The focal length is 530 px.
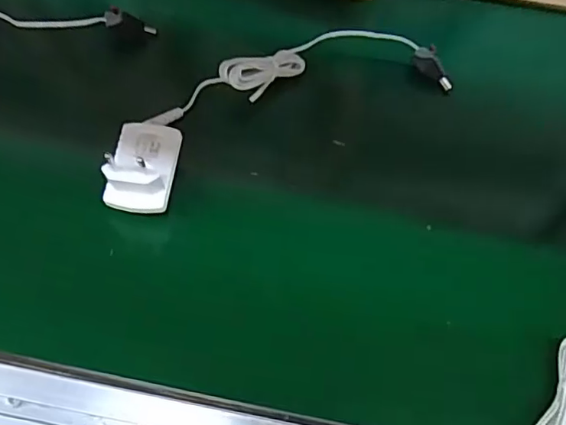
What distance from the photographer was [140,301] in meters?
0.442

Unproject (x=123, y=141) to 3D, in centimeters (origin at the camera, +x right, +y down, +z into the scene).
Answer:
(-10.3, -4.6, 34.6)

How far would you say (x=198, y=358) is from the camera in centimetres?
46.8

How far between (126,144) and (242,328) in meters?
0.221

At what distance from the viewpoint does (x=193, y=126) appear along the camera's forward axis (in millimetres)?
467

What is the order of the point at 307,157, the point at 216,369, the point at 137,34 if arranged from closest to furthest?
the point at 137,34 → the point at 216,369 → the point at 307,157

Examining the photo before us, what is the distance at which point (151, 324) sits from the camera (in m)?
0.447

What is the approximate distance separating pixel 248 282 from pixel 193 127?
151 mm

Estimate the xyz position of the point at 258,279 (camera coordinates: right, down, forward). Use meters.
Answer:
(-0.024, 0.063, 0.505)

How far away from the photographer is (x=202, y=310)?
47.7 cm

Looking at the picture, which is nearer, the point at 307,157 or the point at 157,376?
the point at 157,376

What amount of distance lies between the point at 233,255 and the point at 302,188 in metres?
0.096

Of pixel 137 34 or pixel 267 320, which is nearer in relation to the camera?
pixel 137 34

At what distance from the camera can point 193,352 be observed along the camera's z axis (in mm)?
467

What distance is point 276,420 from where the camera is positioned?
28.2 cm

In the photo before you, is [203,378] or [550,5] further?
[550,5]

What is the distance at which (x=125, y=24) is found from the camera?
1.381ft

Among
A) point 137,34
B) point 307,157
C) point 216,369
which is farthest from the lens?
point 307,157

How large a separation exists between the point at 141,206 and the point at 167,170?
0.029 m

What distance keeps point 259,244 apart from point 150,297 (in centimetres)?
11.4

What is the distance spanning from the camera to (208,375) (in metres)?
0.469

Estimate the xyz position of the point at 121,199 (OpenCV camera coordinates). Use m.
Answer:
(-0.099, -0.008, 0.328)

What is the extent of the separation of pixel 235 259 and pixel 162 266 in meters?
0.072
